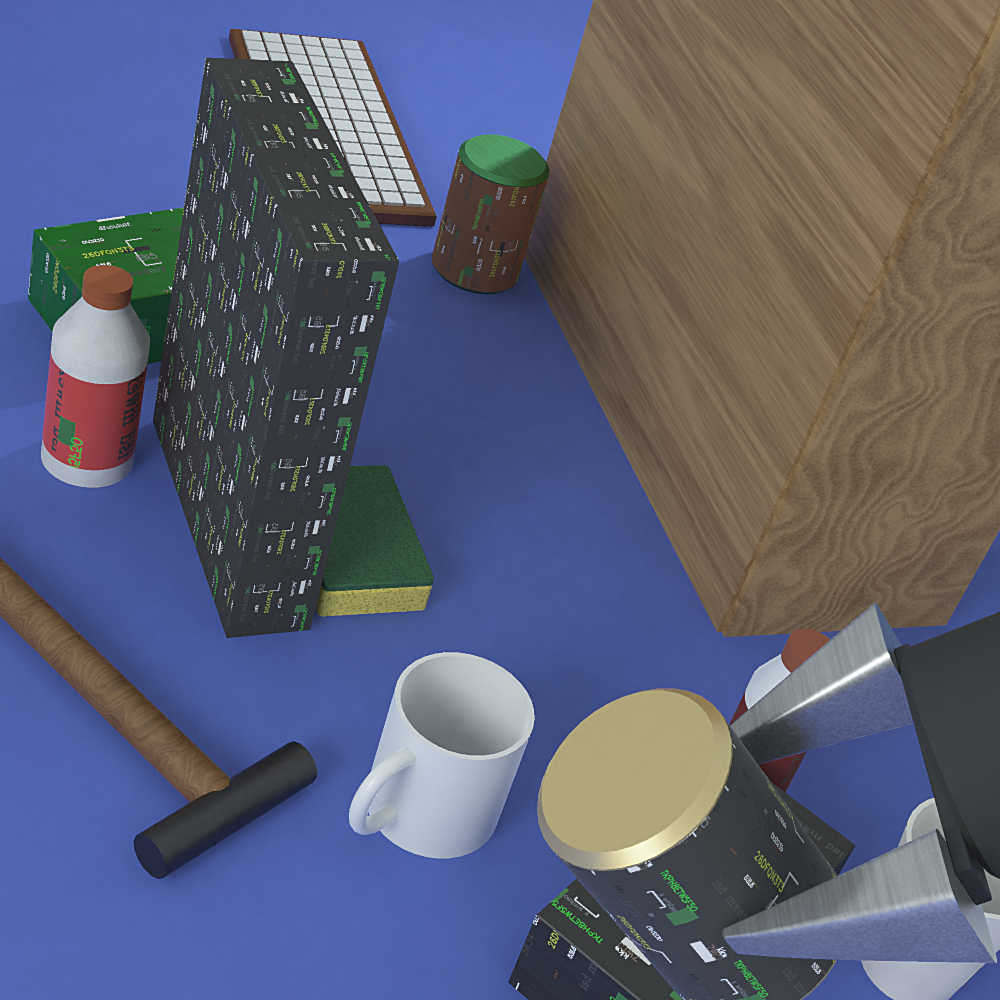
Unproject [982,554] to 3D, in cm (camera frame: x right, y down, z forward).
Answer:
(33.3, 3.8, 122.3)

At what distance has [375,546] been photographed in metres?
1.142

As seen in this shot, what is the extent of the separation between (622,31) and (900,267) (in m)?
0.402

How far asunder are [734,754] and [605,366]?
792mm

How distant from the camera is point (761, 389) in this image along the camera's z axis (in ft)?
3.747

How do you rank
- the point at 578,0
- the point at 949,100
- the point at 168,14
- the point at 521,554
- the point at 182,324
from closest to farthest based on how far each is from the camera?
the point at 949,100 → the point at 182,324 → the point at 521,554 → the point at 168,14 → the point at 578,0

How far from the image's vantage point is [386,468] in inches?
47.41

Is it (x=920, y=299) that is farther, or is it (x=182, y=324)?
(x=182, y=324)

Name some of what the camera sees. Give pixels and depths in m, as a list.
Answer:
- box (268, 342): 0.974 m
- hammer (157, 740): 0.987 m

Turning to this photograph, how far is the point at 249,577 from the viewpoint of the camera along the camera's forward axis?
1060 millimetres

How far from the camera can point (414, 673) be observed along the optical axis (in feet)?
3.261

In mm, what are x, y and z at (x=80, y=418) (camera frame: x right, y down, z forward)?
(-267, -52, 1125)

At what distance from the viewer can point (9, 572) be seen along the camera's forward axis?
3.458ft

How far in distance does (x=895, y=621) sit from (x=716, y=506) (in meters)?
0.161

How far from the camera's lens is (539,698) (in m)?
1.116

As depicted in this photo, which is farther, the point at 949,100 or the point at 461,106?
the point at 461,106

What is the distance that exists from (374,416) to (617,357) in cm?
19.3

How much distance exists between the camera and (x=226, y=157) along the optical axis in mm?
1025
